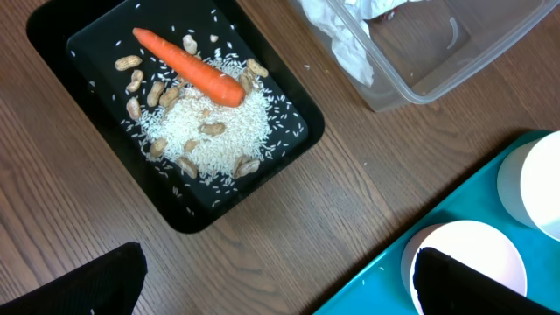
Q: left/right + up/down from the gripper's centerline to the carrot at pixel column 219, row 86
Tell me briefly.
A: You'd go 6.2 centimeters left and 1.1 centimeters up.
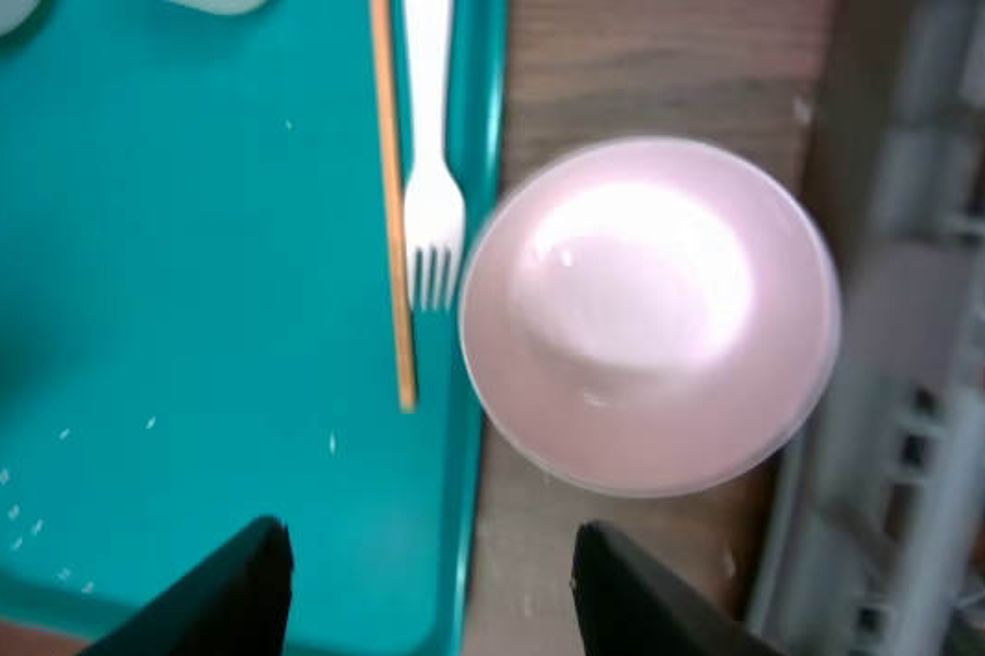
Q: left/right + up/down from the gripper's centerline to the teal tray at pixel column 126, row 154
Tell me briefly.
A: You'd go 13.9 centimeters left and 3.2 centimeters up.
